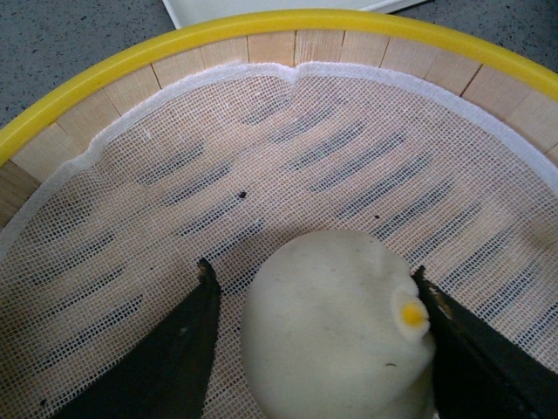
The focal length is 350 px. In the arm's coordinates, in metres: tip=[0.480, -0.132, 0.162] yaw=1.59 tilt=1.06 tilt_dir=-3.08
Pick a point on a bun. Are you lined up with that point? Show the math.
Bun: pixel (336, 331)
Going straight down, the gripper lands at: (309, 288)
Offset right in the picture ≈ 0.005 m
Offset up in the picture ≈ -0.017 m
Picture right, in the arm's axes = (cos(yaw), sin(yaw)) = (cos(1.59), sin(1.59)) = (-0.019, 1.000)
Picture up, in the arm's axes = (-sin(yaw), cos(yaw)) = (-1.000, -0.019)
Move = offset right × picture right + offset up × picture up = 0.005 × (-0.019, 1.000) + (-0.017) × (-1.000, -0.019) = (0.017, 0.005) m
Target = tip + move = (0.480, -0.132) + (0.017, 0.005) = (0.497, -0.127) m
Distance to move = √(0.017² + 0.005²) = 0.018 m
Lined up (within 0.02 m)? 0.018 < 0.02, so yes
